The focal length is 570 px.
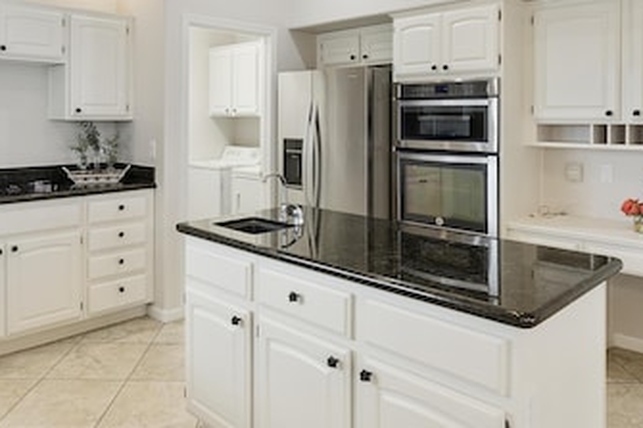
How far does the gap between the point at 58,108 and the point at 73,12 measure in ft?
2.24

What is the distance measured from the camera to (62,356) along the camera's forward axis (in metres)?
3.57

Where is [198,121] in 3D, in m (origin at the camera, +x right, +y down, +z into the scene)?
(-1.26, -0.96, 5.75)

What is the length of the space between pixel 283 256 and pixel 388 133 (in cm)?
233

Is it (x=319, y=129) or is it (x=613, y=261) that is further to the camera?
(x=319, y=129)

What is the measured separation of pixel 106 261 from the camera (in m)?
3.86

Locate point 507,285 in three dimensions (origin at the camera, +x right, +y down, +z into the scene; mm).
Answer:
(520, 192, 1647)

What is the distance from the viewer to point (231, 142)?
601cm

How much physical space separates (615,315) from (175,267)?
2967mm

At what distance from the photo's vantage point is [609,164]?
364 cm

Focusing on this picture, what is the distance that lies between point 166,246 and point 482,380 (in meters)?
2.95

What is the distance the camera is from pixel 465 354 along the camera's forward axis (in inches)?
61.1

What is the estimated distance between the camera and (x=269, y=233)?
2406 millimetres

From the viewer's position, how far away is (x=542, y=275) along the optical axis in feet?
5.75

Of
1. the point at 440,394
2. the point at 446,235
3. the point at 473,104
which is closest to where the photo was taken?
the point at 440,394

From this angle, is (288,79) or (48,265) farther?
(288,79)

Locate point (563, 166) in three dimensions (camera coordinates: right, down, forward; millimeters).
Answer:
(1598, -331, 3829)

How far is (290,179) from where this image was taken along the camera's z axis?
450 cm

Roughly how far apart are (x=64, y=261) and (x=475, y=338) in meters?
2.95

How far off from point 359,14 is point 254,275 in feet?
8.53

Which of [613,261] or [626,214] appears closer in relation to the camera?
[613,261]

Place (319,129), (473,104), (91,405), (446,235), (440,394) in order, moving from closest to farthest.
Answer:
(440,394)
(446,235)
(91,405)
(473,104)
(319,129)

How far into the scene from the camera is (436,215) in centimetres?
386
